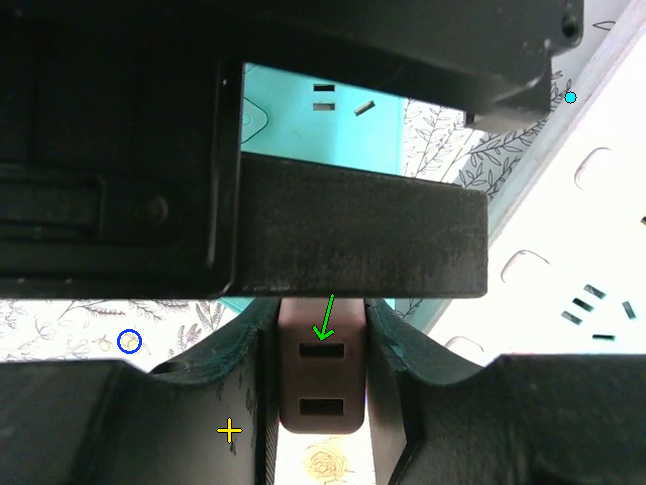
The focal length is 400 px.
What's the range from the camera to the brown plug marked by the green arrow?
approx. 110 mm

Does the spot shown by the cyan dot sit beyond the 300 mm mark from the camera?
no

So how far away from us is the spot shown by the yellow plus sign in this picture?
approx. 70 mm

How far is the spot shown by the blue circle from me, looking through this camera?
approx. 226 mm

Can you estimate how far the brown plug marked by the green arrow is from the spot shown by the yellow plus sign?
approx. 44 mm

